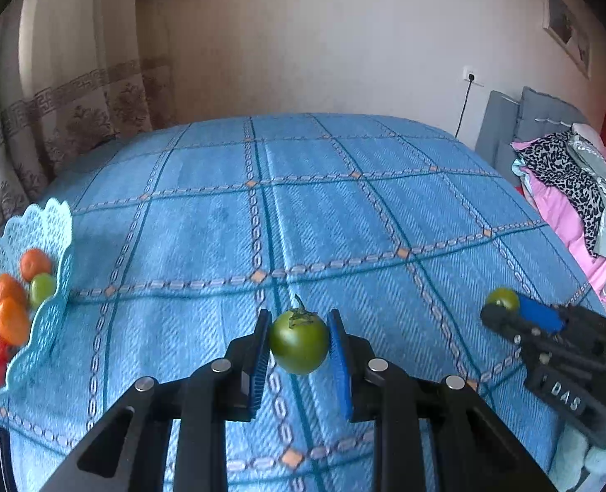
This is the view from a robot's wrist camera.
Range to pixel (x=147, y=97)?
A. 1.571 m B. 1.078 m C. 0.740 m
C. 0.740 m

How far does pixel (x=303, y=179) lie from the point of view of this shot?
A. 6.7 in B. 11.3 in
B. 11.3 in

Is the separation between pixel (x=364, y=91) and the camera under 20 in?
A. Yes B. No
B. No

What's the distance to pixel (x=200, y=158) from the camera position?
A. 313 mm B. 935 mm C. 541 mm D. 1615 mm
A. 313 mm

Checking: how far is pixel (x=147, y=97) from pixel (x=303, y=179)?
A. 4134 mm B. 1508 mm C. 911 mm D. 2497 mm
C. 911 mm

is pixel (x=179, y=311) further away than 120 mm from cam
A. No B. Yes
B. Yes

